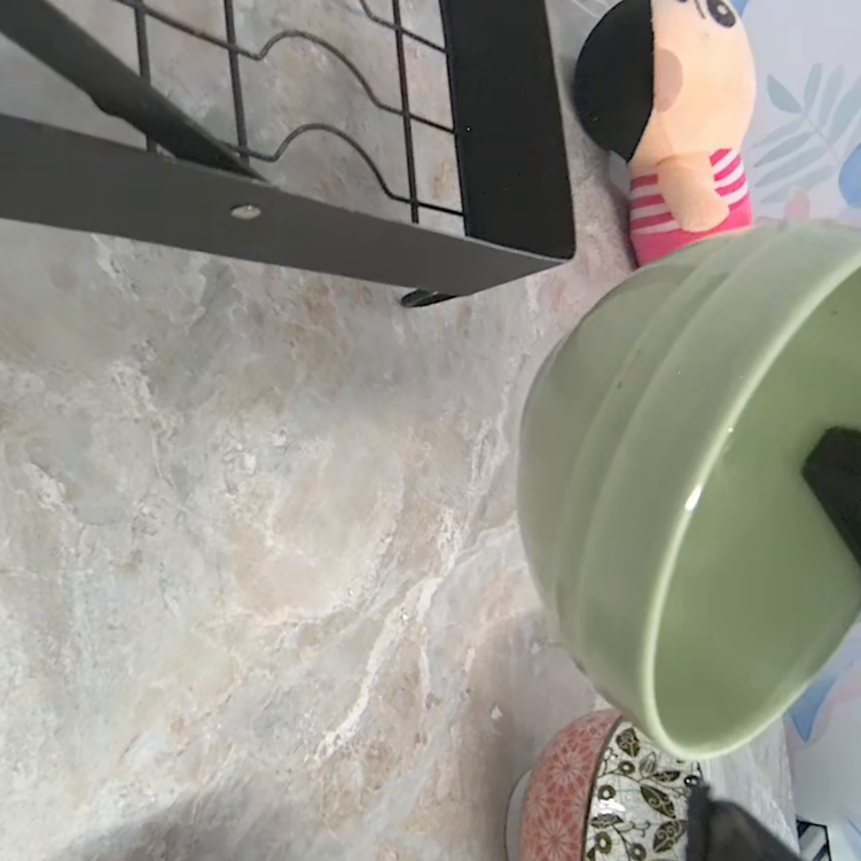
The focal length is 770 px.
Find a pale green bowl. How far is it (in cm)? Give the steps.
Location: (809, 286)
Edge pixels: (602, 691), (827, 222)
Apparent span = √((827 − 602)² + (691 − 222)²) = 520 px
Real span ≈ 10.0 cm
Depth = focal length × real span ÷ apparent span = 770 × 10.0 ÷ 520 = 14.8 cm
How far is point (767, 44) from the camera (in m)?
0.68
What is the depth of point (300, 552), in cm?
28.3
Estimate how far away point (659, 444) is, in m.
0.14
